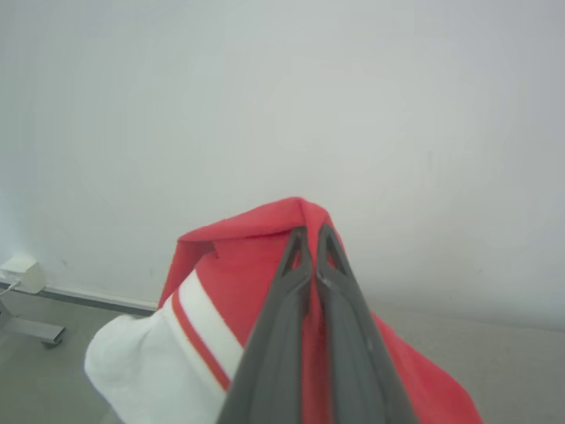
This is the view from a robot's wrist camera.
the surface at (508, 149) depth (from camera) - 44.6 cm
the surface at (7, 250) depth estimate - 72.1 cm
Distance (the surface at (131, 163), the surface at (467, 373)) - 68.1 cm
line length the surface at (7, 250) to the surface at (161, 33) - 70.3 cm
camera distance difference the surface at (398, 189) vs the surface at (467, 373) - 12.9 cm
